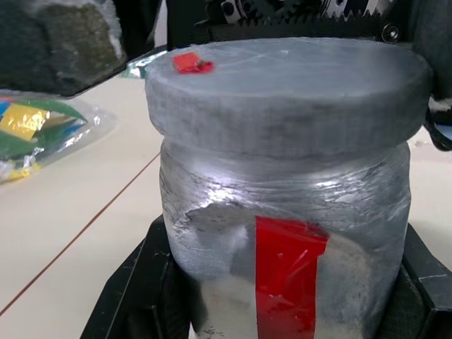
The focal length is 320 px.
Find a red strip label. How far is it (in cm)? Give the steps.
Position in the image: (291, 247)
Edges: (256, 297), (315, 297)
Span in pixels = 315 - 256 = 59 px
Physical span ≈ 1.1 cm
Depth = focal length * physical span / span in pixels = 320 * 1.1 / 59 = 6.0 cm
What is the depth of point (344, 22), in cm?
8.4
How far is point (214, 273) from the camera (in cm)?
6.1
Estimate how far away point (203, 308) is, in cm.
6.9
